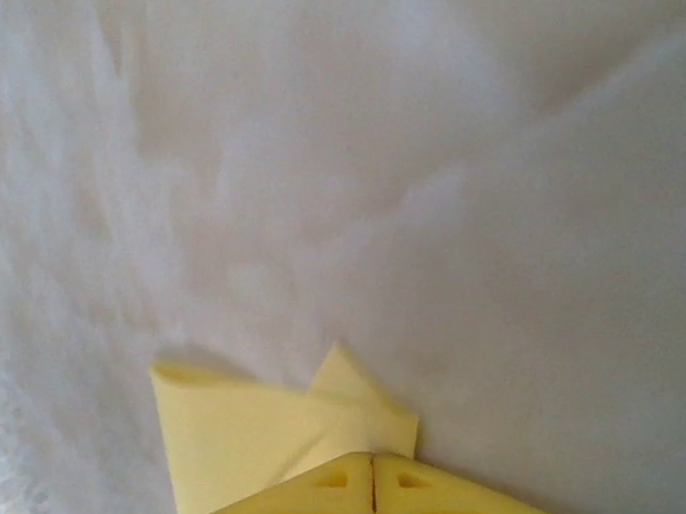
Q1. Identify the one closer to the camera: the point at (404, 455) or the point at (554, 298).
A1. the point at (554, 298)

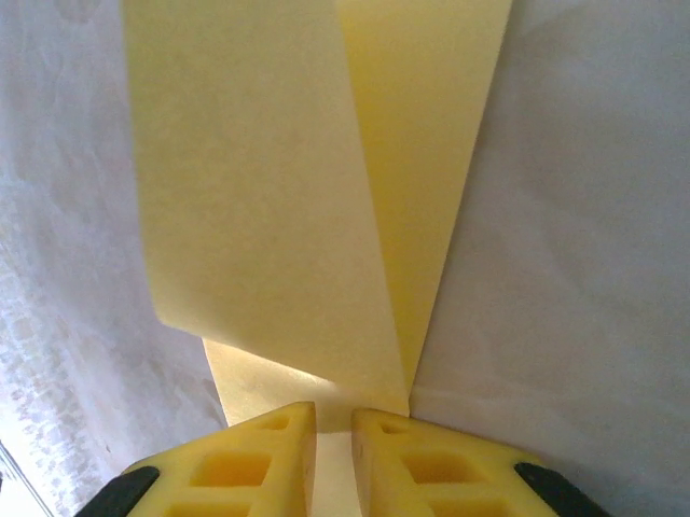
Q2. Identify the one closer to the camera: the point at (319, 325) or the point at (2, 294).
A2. the point at (319, 325)

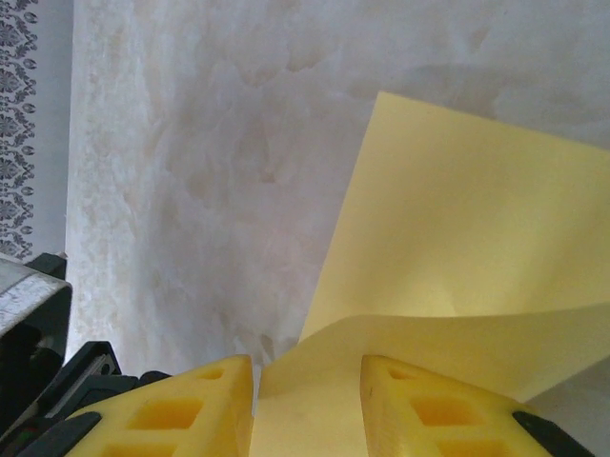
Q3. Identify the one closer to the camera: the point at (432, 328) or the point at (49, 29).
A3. the point at (432, 328)

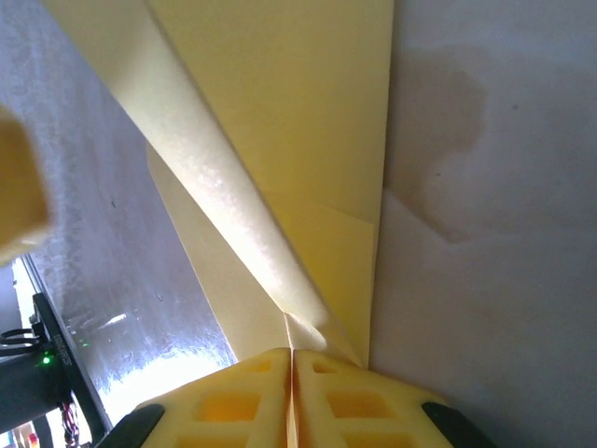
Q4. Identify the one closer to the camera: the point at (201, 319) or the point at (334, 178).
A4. the point at (334, 178)

